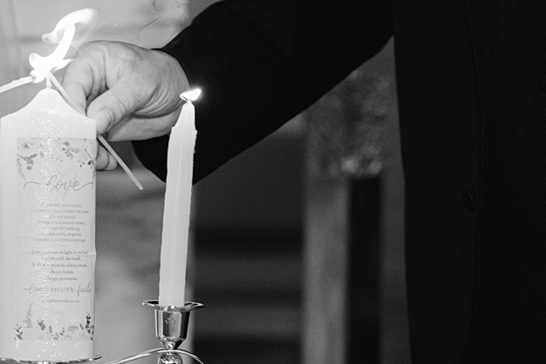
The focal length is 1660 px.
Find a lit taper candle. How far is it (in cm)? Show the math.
Location: (177, 205)
Endpoints: (168, 304), (187, 92)
Apparent size = sqrt((187 - 168)**2 + (304 - 92)**2) = 213 px
Physical size ~ 16.5 cm
Distance = focal length * physical size / apparent size = 1660 * 16.5 / 213 = 128.6 cm
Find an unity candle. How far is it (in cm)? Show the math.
Location: (44, 233)
Endpoints: (43, 361), (49, 89)
Apparent size = sqrt((49 - 43)**2 + (361 - 89)**2) = 272 px
Physical size ~ 21.2 cm
Distance = focal length * physical size / apparent size = 1660 * 21.2 / 272 = 129.4 cm
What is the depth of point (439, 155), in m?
1.57
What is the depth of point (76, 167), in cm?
128.5
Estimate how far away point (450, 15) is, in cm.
157.4
